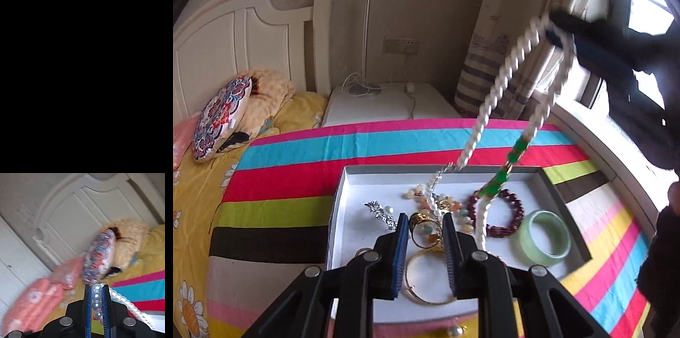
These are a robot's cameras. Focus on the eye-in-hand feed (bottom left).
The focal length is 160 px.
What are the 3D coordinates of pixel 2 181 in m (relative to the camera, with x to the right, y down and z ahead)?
(-1.007, -0.892, 1.667)

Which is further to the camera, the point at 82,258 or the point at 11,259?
the point at 11,259

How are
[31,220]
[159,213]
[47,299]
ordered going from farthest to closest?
1. [31,220]
2. [47,299]
3. [159,213]

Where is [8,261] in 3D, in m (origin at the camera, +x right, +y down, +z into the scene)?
(-1.065, 0.096, 2.170)

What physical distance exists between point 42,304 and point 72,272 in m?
0.39

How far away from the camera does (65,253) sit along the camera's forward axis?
6.069 feet

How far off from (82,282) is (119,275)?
1.409ft

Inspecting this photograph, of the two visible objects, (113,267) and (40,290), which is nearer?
(113,267)

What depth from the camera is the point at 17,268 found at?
2.22 m

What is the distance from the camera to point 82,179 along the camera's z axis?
1.06m

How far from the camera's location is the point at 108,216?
1166mm

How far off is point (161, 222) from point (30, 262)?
192.8 cm

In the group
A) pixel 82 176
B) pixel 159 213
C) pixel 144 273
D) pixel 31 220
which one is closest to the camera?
pixel 144 273

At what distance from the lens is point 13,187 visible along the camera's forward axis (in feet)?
5.33

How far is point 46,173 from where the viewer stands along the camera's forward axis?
1255mm

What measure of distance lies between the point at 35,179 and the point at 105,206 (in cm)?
76.2

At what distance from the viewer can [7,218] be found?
2.19 metres

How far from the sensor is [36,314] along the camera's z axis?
122.0 centimetres

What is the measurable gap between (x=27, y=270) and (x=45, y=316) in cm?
121.7

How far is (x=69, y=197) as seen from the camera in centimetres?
124.3

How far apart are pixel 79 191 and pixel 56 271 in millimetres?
1023

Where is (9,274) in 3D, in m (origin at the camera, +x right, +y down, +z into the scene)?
(-1.037, 0.272, 2.138)

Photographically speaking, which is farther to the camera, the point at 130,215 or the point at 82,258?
the point at 82,258
